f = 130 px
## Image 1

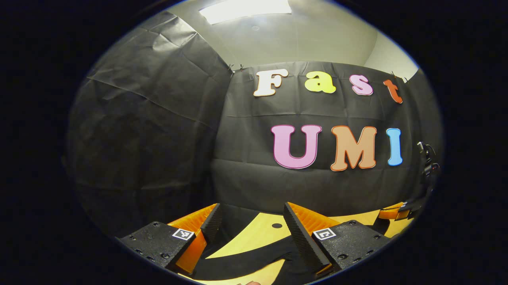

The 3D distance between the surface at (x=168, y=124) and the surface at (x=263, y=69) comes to 38.4 in.
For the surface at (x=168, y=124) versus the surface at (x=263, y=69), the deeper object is the surface at (x=263, y=69).
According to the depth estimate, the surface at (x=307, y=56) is 64.9 in from the camera.
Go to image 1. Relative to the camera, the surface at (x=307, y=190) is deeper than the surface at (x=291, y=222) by 20.9 in.
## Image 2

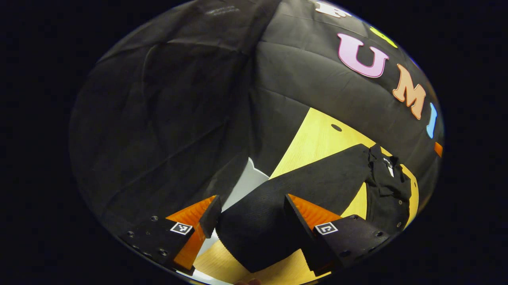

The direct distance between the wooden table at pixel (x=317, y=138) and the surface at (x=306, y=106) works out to 16.2 in.
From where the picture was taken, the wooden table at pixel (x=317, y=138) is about 11.7 in away.
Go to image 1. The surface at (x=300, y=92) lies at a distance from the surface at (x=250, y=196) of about 34.3 in.
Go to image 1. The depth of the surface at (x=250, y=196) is 29.2 in.
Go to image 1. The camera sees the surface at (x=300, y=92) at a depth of 30.5 in.
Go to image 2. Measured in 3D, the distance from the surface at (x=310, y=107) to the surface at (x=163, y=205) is 32.5 in.
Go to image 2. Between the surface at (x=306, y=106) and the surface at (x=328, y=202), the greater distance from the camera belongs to the surface at (x=306, y=106).
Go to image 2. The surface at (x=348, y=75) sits 16.1 in from the camera.
